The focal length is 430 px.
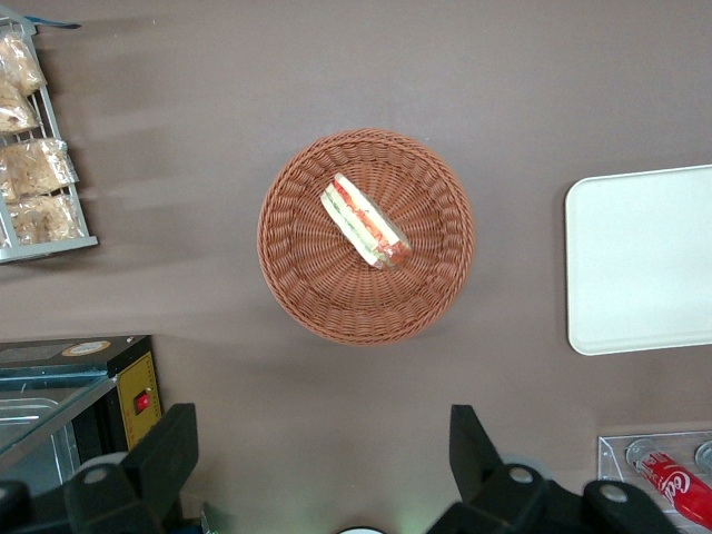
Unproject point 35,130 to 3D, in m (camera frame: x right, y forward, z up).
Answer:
(-0.465, 0.616, 0.204)

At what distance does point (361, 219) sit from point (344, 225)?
2.5cm

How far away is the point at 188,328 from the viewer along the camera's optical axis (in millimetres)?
671

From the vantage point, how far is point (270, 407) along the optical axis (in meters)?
0.690

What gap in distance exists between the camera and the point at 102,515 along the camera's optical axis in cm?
8.6

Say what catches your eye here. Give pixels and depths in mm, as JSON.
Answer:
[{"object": "tray", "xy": [639, 263], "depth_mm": 632}, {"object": "basket", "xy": [306, 289], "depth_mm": 635}]

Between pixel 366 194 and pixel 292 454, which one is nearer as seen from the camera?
pixel 366 194

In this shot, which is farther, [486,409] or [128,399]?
[486,409]

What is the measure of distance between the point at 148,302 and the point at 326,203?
326mm

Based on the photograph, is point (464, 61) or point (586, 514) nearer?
point (586, 514)

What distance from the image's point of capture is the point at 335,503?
2.351 feet

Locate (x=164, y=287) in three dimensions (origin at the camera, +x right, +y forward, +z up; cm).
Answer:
(-29.9, 66.0, -2.3)

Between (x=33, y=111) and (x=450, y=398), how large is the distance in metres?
0.736

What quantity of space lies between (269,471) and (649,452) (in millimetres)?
606

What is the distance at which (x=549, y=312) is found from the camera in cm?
65.1

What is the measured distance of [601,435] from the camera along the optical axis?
68.3 cm

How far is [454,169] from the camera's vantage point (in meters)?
0.618

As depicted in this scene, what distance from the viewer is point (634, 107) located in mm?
597
